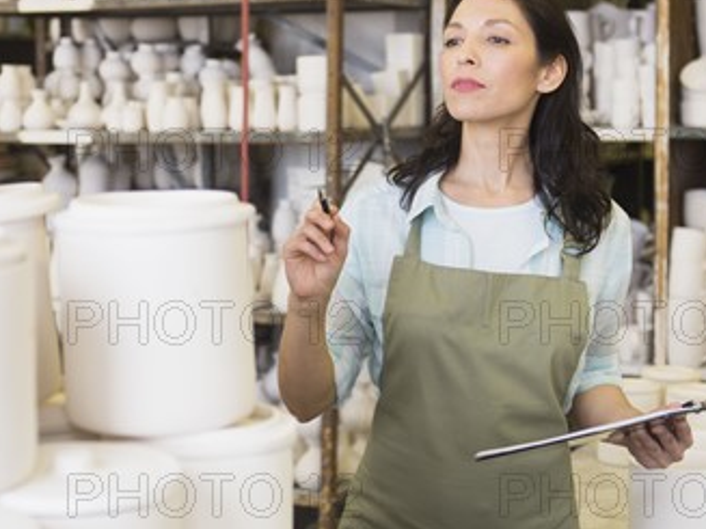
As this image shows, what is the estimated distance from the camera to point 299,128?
13.3 feet

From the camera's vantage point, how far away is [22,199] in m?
1.61

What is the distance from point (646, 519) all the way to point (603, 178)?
556 millimetres

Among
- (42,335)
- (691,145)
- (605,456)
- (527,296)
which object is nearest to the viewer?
(42,335)

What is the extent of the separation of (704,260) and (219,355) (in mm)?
2548

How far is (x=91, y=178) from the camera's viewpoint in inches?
185

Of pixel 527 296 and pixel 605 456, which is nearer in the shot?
pixel 527 296

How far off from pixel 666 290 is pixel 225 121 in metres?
1.30

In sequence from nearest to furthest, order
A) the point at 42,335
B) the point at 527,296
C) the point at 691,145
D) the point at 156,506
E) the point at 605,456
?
the point at 156,506 → the point at 42,335 → the point at 527,296 → the point at 605,456 → the point at 691,145

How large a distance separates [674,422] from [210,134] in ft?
7.43

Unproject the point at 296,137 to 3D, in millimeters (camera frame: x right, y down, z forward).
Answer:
(-152, -346, 3999)

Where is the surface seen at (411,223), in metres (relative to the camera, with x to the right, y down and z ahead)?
(0.09, -0.06, 2.29)

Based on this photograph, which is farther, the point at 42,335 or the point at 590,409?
the point at 590,409

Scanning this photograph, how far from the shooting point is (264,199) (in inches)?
184

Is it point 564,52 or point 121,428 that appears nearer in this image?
point 121,428

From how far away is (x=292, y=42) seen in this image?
463 centimetres

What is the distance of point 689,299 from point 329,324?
5.78 feet

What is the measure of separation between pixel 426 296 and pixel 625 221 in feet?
1.22

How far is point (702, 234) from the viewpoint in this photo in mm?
3853

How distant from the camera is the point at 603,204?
229cm

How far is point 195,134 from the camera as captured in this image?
417 centimetres

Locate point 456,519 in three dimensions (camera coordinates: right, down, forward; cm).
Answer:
(15, 38, 223)

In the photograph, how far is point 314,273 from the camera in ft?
6.41
